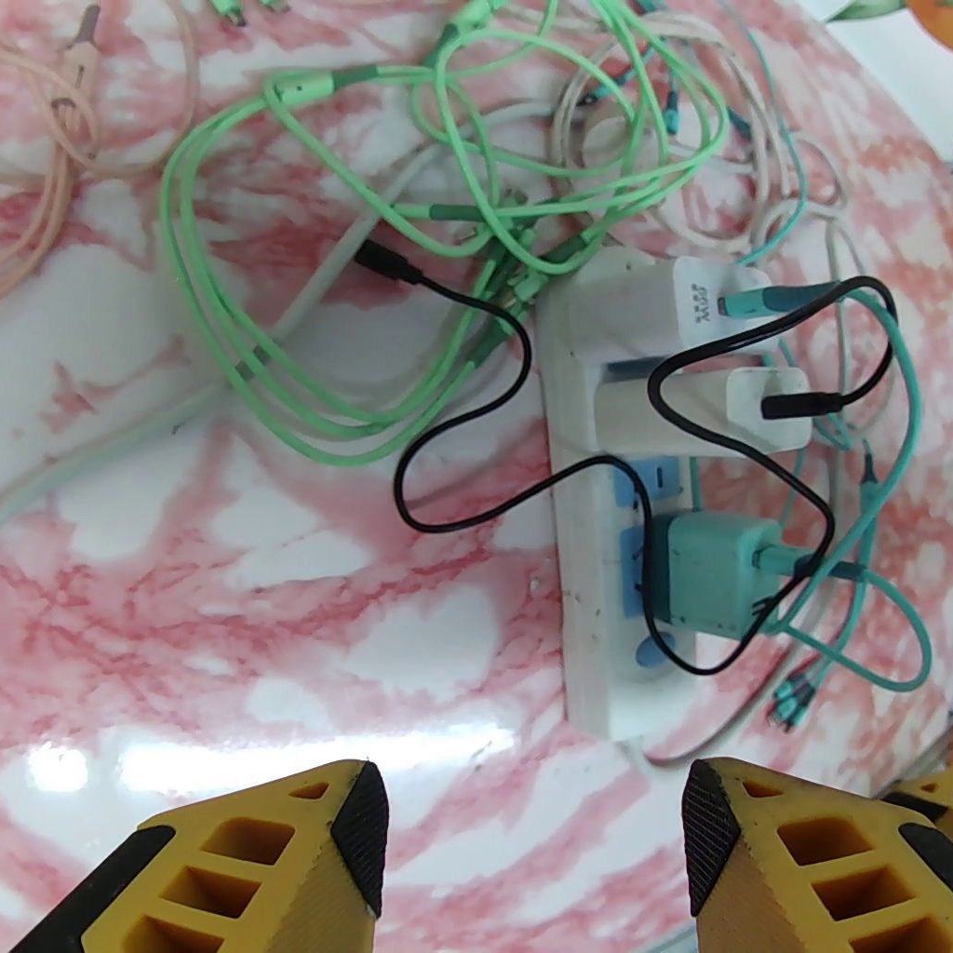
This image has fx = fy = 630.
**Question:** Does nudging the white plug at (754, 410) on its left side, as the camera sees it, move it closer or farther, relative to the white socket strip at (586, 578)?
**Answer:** farther

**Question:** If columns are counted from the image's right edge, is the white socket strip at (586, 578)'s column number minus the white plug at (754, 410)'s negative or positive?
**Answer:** positive

